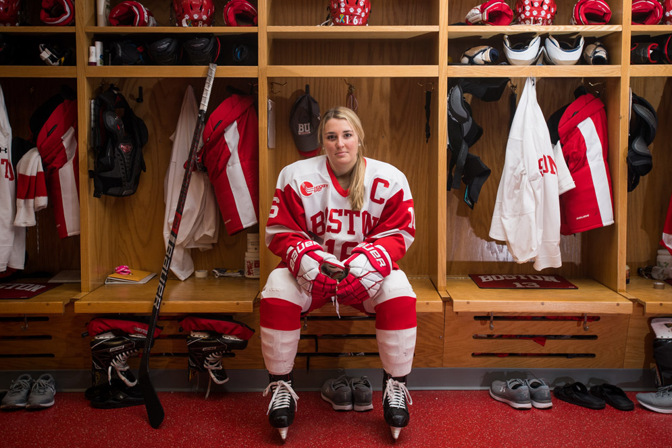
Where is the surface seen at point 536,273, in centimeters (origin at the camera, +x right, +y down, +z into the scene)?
(104, 26, 284)

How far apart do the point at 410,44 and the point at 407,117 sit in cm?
36

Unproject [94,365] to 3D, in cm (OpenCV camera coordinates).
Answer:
(-102, 60, 230)

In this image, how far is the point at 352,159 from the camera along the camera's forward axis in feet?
7.13

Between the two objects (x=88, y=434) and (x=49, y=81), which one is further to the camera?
(x=49, y=81)

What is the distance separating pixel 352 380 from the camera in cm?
235

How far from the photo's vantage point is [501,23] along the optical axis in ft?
8.10

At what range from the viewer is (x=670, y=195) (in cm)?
284

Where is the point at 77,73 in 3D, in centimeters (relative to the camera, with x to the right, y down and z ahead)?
(-114, -66, 242)

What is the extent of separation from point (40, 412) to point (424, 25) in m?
2.30

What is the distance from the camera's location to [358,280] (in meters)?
1.96

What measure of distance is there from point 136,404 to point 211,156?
1.14m

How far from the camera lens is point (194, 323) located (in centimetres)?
233

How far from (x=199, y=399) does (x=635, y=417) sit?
5.81ft

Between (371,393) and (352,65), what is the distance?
4.76ft

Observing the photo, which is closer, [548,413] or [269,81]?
[548,413]

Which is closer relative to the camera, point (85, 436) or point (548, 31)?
point (85, 436)

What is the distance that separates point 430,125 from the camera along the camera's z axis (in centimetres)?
275

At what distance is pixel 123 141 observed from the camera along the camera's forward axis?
2588mm

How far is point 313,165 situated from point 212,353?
900mm

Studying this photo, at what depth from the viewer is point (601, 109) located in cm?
253
